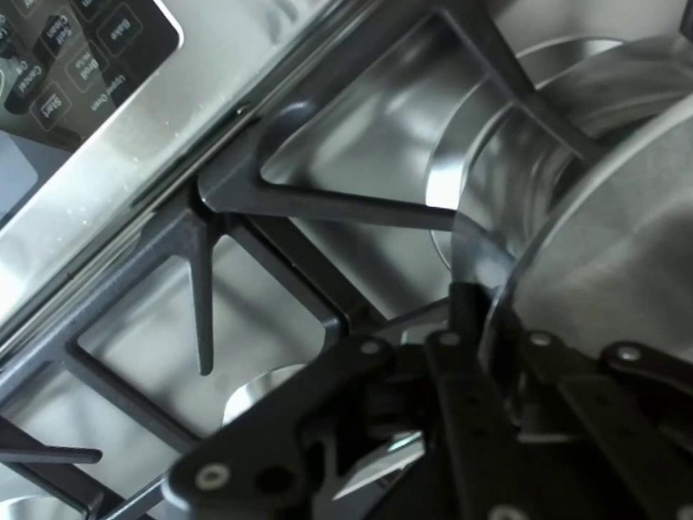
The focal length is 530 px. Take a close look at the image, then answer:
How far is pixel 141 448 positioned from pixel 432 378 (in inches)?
10.51

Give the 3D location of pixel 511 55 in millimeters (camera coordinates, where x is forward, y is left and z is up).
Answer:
(200, -63, 78)

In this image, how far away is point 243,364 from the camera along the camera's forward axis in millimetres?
351

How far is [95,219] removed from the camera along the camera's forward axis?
246 millimetres

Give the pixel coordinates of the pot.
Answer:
(685, 253)

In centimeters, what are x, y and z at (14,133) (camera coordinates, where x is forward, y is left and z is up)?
(25.4, 15.4, 5.9)

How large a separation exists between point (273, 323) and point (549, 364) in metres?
0.237

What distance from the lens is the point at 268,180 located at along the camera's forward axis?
0.242 metres

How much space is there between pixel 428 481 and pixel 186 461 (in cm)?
4.0

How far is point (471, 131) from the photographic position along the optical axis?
27.8 cm

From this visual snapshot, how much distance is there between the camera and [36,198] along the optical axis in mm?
251

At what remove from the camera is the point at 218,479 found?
0.085m

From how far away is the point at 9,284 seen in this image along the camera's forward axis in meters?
0.265

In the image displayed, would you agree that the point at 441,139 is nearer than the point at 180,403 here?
Yes

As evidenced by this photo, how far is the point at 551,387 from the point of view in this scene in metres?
0.103

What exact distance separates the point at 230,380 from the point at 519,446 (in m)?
0.297

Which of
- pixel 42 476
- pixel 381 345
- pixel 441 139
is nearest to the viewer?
pixel 381 345

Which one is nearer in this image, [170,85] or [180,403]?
[170,85]
